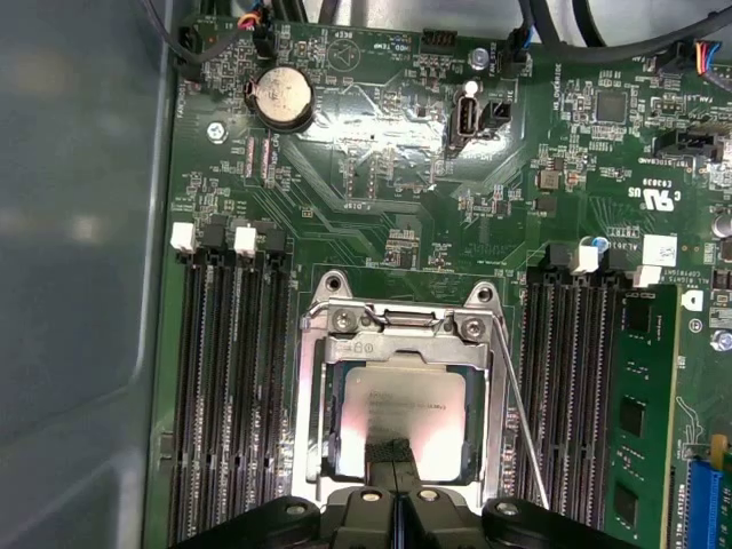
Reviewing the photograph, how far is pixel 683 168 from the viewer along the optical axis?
0.171m

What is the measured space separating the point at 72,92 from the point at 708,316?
0.724 ft

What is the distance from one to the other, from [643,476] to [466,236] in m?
0.098

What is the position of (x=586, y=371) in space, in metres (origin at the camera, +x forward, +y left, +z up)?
(0.165, -0.081, -0.034)

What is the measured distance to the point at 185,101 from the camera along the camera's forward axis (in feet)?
0.543

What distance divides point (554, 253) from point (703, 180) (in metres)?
0.076

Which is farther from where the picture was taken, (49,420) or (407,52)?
(407,52)

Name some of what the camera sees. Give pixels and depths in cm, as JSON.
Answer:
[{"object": "thin metal locking lever", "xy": [520, 413], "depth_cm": 16.6}, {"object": "cpu cover", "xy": [311, 413], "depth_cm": 16.2}]

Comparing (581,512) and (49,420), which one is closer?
(49,420)

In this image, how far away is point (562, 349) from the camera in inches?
6.51

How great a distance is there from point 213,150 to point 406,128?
7.2 centimetres

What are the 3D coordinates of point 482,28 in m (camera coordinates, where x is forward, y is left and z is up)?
(0.182, -0.048, 0.102)

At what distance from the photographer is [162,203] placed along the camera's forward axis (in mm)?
164

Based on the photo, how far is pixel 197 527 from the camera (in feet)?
0.532

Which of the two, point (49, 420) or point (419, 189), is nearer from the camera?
point (49, 420)

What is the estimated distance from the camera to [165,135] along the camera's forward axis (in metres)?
0.162

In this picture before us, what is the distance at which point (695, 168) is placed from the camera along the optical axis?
0.171m

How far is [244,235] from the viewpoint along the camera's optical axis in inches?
5.80
